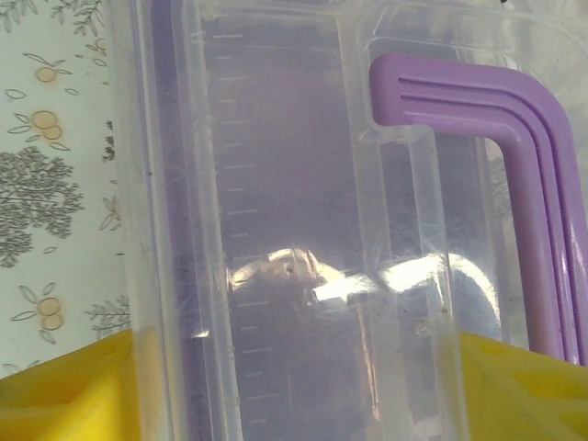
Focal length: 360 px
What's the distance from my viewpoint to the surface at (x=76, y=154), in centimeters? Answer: 18.8cm
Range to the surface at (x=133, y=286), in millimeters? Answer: 189mm
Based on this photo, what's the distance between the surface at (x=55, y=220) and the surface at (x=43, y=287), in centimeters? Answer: 3.5cm
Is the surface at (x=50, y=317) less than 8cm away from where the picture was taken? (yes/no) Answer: no
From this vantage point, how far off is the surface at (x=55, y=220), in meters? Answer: 0.184m
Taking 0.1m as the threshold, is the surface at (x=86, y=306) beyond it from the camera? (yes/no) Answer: yes
